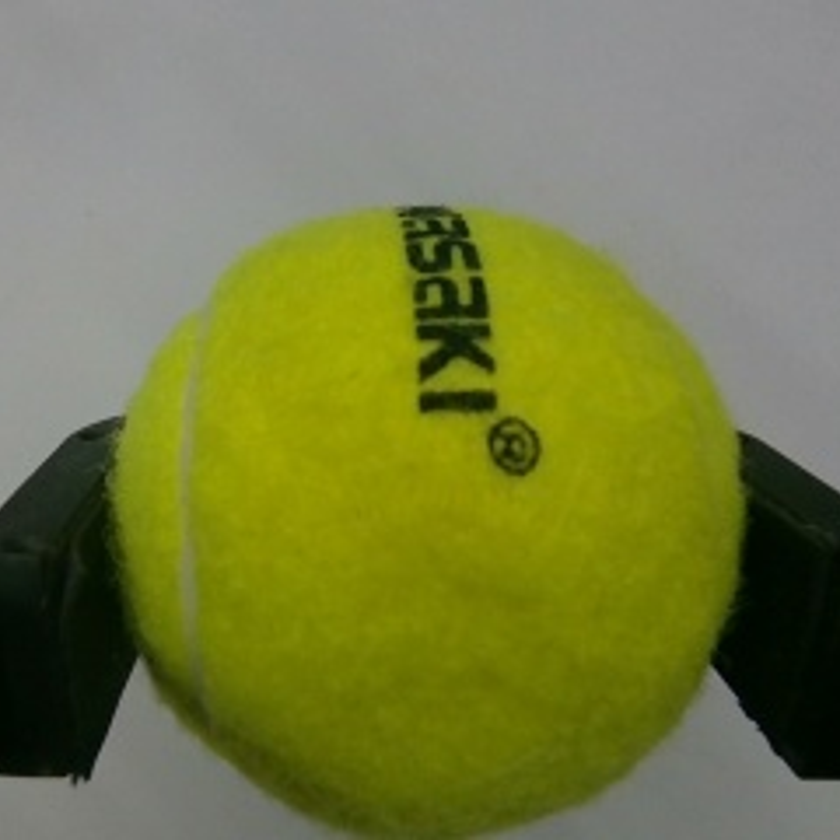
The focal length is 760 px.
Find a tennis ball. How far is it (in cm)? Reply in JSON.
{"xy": [428, 498], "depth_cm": 6.1}
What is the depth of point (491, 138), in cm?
21.9
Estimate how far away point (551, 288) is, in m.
0.07
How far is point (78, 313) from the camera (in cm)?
20.7
